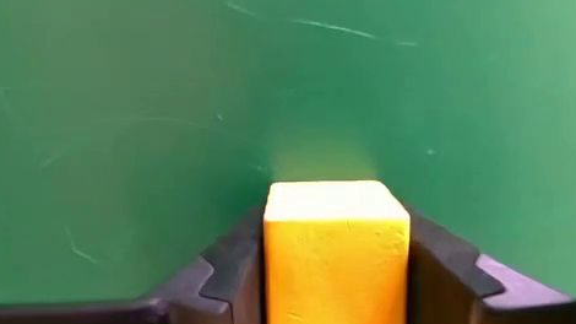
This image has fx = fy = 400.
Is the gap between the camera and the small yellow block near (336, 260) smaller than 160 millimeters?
Yes.
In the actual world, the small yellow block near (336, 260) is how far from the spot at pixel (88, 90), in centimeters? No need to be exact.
~7 centimeters
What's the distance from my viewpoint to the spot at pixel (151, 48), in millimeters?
Depth: 95 millimeters.
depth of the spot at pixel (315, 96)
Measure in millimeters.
Close to 97 millimeters.
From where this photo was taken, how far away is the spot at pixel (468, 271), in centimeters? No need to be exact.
Somewhere near 7 centimeters.
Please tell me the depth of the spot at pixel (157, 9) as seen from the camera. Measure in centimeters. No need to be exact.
I'd say 9 centimeters.
